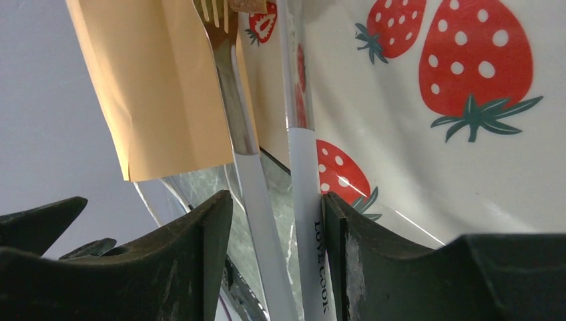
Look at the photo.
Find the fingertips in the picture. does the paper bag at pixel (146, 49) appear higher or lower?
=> higher
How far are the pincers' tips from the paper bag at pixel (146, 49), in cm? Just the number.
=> 13.3
